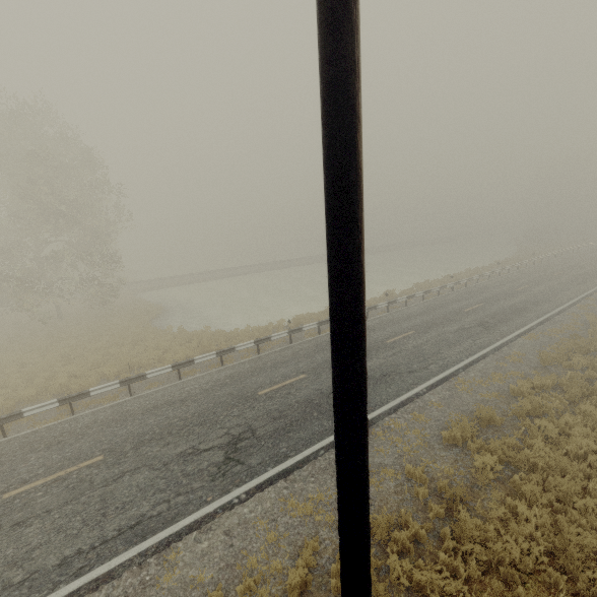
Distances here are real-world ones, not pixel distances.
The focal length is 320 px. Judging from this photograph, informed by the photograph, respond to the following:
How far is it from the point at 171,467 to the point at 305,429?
12.8ft

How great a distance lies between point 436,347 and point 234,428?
10084mm

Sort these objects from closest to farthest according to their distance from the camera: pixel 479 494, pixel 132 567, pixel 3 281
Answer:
1. pixel 132 567
2. pixel 479 494
3. pixel 3 281

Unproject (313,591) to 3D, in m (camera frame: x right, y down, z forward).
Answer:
(0.26, 5.22, 5.66)

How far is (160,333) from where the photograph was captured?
21.1 m

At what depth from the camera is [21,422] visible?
463 inches

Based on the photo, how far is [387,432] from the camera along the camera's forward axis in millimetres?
9810

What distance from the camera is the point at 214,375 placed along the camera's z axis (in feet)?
46.7

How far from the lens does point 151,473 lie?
843cm

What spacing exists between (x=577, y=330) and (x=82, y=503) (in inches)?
849

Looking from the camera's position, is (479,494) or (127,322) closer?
(479,494)

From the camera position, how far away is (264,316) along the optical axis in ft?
84.6

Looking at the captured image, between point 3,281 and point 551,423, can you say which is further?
point 3,281

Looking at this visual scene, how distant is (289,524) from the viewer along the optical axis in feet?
22.9

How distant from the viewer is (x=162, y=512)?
23.9 feet

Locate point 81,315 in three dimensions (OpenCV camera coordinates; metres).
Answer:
(-18.91, 1.52, 27.95)

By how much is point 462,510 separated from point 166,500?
660 cm

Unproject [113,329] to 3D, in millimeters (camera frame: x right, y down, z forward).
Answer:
(-13244, 2261, 22902)

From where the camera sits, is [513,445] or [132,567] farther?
[513,445]

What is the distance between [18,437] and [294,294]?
24.9 m

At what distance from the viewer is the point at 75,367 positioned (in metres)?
16.2

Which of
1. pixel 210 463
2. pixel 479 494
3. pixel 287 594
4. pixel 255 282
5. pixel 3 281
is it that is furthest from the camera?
pixel 255 282

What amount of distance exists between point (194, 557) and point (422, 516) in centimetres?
486
